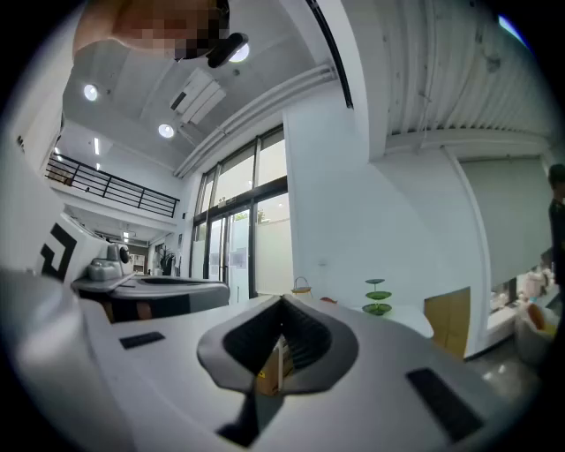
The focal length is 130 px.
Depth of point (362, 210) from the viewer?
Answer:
approximately 1387 mm
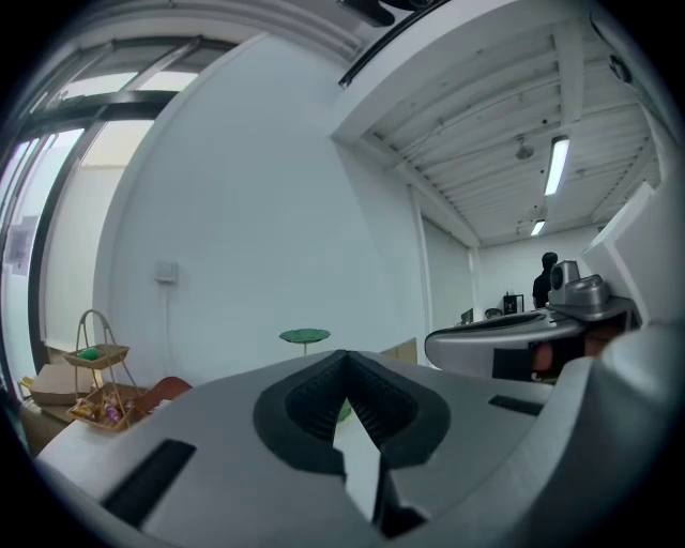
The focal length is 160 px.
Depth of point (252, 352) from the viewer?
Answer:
approximately 614 mm
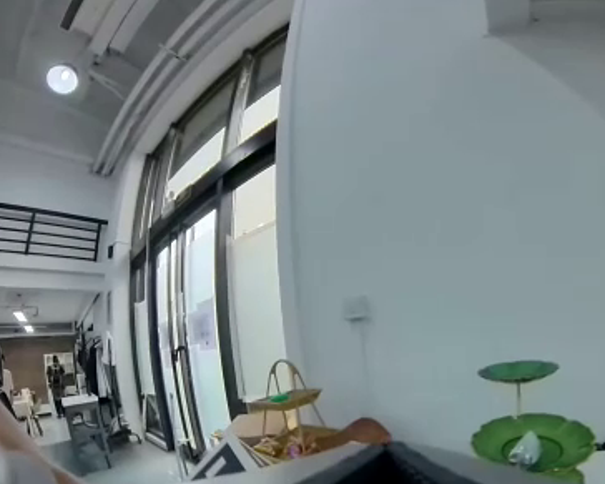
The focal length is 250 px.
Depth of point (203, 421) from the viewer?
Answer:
approximately 2068 mm
